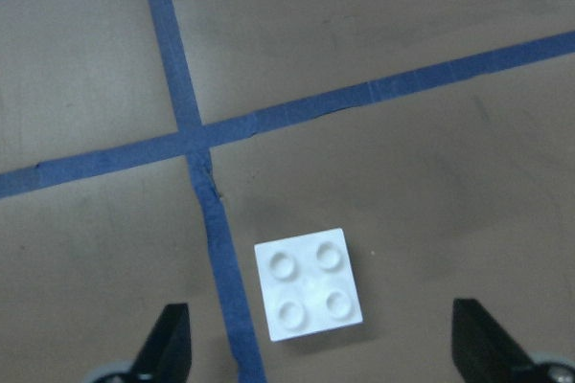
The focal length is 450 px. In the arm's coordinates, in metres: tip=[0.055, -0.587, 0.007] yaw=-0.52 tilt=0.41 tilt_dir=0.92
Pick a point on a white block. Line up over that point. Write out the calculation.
White block: at (310, 297)
Where the gripper would land: (318, 313)
Error right in the image ≈ -0.004 m
Error up in the image ≈ 0.006 m
Image right, in the arm's axes = (cos(yaw), sin(yaw)) = (cos(-0.52), sin(-0.52)) = (0.868, -0.497)
Image up, in the arm's axes = (-sin(yaw), cos(yaw)) = (0.497, 0.868)
Move = error right × image right + error up × image up = -0.004 × (0.868, -0.497) + 0.006 × (0.497, 0.868) = (0.000, 0.007) m
Goal = tip + move = (0.055, -0.587) + (0.000, 0.007) = (0.055, -0.580) m
Distance to move = √(0.000² + 0.007²) = 0.007 m
Lined up before the move (within 0.02 m)? 0.007 < 0.02, so yes
